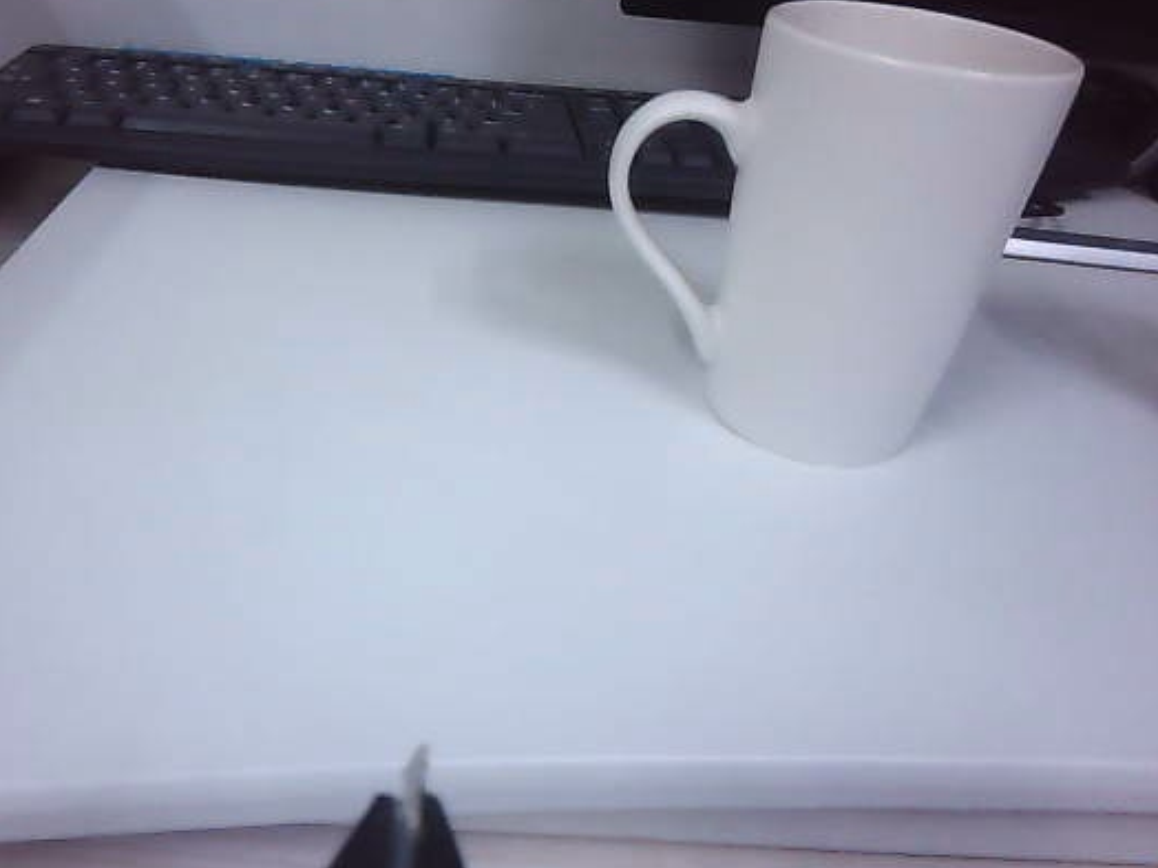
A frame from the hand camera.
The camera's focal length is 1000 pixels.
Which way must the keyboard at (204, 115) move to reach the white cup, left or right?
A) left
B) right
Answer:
B
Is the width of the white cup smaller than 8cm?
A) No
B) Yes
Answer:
A
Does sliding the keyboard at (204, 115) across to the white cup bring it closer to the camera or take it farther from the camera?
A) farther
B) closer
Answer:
B
